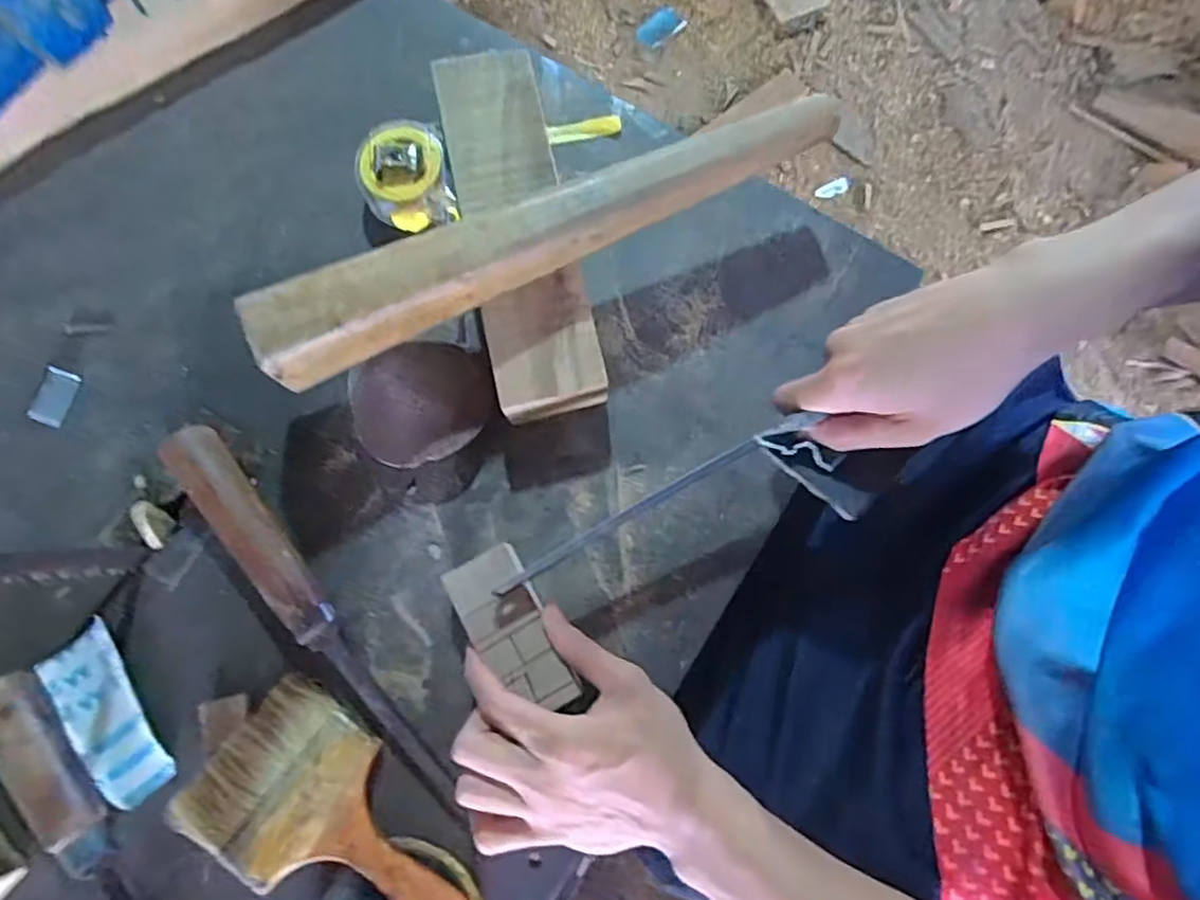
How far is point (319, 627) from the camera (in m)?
0.364
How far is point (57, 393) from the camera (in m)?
0.422
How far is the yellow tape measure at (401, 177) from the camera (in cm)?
43.5
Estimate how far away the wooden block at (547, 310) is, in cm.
41.9
